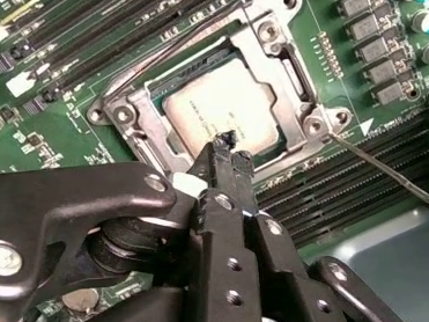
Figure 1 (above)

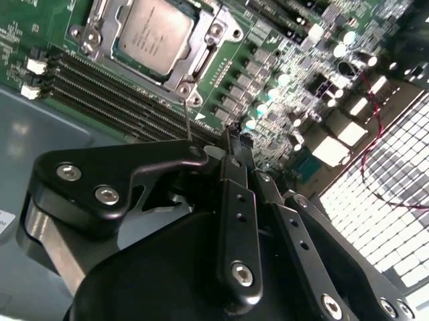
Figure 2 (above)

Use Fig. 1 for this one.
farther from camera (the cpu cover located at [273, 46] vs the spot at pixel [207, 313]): the cpu cover located at [273, 46]
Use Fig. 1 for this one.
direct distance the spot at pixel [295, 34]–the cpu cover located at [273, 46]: 11 mm
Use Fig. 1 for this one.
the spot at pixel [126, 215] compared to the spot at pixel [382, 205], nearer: the spot at pixel [126, 215]
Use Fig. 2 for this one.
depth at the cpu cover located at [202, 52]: 182 mm
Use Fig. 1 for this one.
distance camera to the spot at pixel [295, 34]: 196 mm
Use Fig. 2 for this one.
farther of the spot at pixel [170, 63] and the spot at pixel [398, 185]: the spot at pixel [170, 63]
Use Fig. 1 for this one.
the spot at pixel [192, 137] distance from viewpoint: 204 mm
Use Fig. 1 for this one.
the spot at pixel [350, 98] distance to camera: 209 mm
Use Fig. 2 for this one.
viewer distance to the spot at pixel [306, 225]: 107 mm
